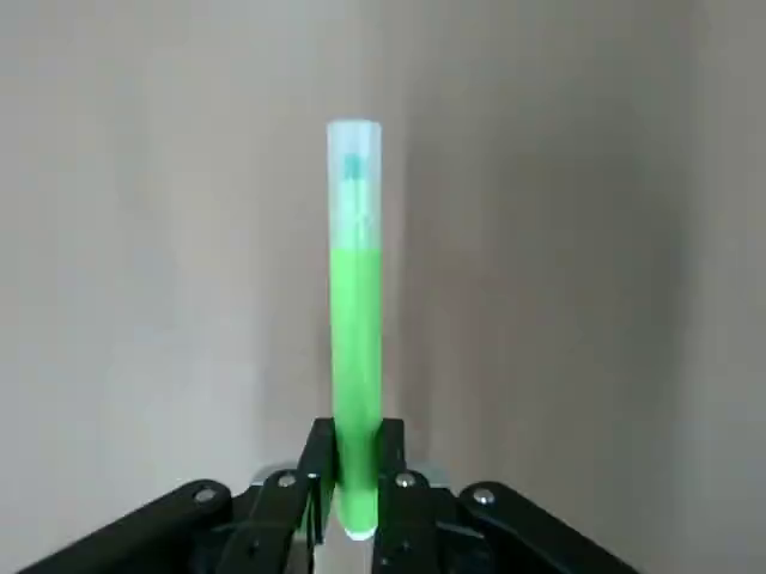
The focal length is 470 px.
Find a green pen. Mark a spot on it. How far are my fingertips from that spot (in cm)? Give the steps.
Where the fingertips would meet: pixel (360, 444), depth ≈ 15.6 cm
Green pen: pixel (352, 138), depth ≈ 12.9 cm
Ahead = object depth − fingertip depth = 12.9 − 15.6 = -2.7 cm
Right of the fingertips ≈ -0.1 cm
Down from the fingertips ≈ -9.4 cm
Straight-line distance = √(ahead² + right² + down²) = √((-2.7)² + (-0.1)² + (-9.4)²) = 9.8 cm
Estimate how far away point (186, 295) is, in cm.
24.1
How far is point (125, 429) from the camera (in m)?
0.244
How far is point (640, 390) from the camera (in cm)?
24.3
